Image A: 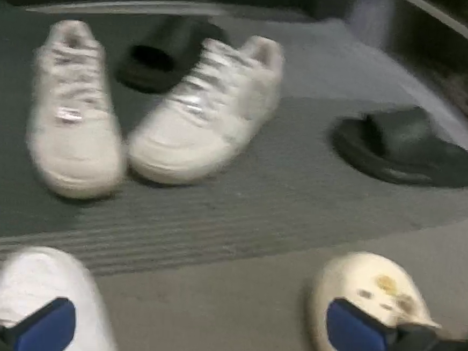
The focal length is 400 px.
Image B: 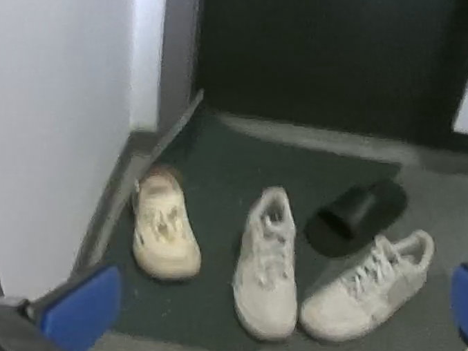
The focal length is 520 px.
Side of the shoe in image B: right.
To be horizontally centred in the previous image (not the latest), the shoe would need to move right.
